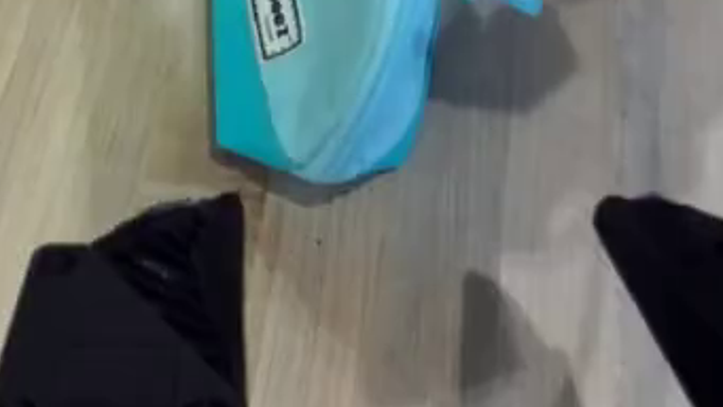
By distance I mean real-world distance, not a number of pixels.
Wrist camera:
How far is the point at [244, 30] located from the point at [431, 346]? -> approx. 13.1 centimetres
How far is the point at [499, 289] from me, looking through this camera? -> approx. 29.9 centimetres
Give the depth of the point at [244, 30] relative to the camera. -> approx. 27.2 centimetres
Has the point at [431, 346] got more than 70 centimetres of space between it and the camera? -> nope
